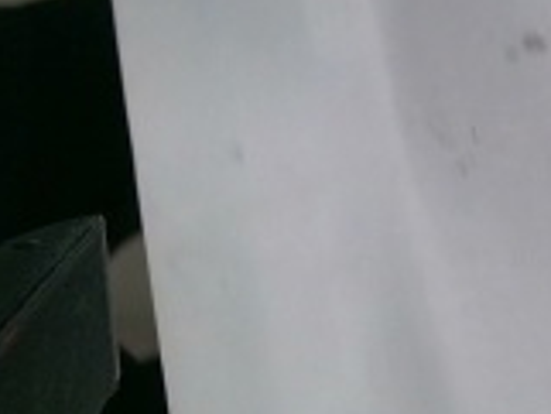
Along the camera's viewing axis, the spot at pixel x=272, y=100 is 29.5 centimeters out.
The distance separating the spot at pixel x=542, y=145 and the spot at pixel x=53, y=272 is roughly 22.1 centimeters.
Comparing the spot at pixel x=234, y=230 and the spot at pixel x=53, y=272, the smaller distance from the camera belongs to the spot at pixel x=53, y=272.
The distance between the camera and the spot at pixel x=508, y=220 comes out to 25.8 centimeters.
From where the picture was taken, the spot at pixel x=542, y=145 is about 26.6 centimeters away.
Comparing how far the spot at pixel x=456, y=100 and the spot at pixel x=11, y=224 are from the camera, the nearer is the spot at pixel x=456, y=100.
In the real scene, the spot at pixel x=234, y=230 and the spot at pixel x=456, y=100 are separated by 9.8 centimeters, point to point.
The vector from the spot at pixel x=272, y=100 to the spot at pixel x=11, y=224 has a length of 20.9 centimeters.
